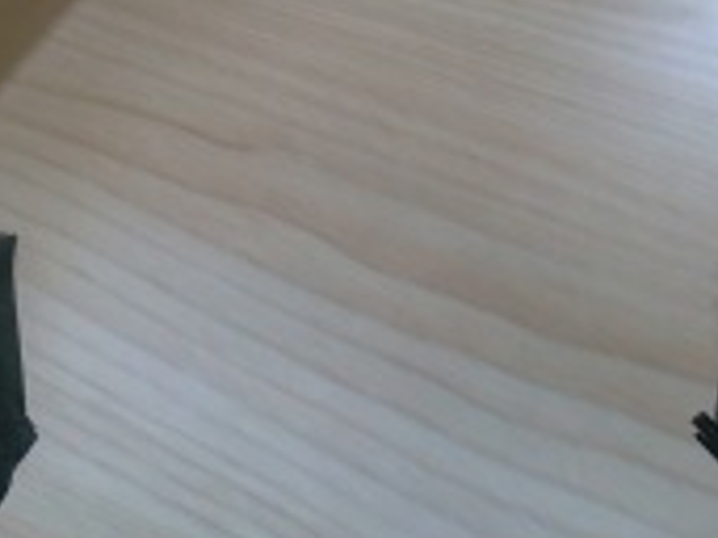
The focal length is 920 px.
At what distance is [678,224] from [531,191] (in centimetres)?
3.4

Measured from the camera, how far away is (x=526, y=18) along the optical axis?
0.810ft

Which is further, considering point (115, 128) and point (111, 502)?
point (115, 128)

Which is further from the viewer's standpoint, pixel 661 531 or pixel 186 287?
pixel 186 287

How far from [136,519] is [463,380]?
7.1 cm

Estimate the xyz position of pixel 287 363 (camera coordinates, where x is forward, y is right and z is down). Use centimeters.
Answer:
(19.2, -1.5, 2.0)

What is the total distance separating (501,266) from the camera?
20.6 cm

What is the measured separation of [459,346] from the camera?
0.20 meters

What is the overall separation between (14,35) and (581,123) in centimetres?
14.7

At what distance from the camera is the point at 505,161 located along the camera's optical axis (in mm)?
222

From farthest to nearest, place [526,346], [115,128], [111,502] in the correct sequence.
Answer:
[115,128]
[526,346]
[111,502]

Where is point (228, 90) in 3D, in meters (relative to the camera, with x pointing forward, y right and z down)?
(0.230, -0.034, -0.046)

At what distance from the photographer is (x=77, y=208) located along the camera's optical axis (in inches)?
8.24

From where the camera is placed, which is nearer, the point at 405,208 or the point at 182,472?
the point at 182,472

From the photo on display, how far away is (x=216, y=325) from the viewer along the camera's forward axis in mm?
195

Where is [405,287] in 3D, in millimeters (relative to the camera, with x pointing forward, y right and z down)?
(202, 10, 4)

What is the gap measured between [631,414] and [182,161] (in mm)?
115

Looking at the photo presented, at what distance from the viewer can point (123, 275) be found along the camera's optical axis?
200mm

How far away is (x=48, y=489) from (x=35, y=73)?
11.2 centimetres

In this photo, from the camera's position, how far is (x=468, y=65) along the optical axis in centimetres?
23.8

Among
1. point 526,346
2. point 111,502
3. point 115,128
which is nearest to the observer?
point 111,502

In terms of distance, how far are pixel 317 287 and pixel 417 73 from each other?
0.226ft

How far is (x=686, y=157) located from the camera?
8.82 inches
